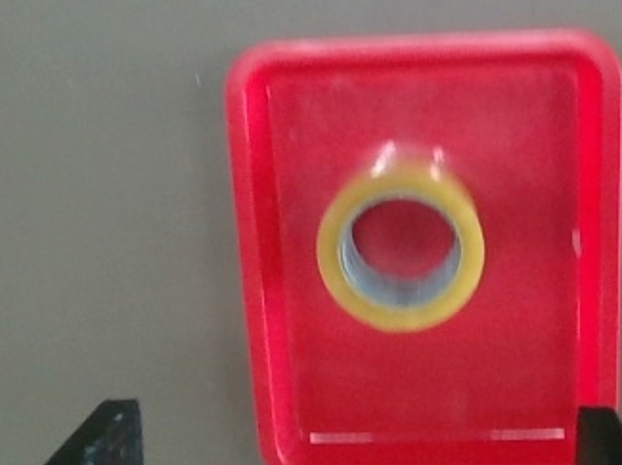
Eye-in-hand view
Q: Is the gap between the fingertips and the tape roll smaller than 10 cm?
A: No.
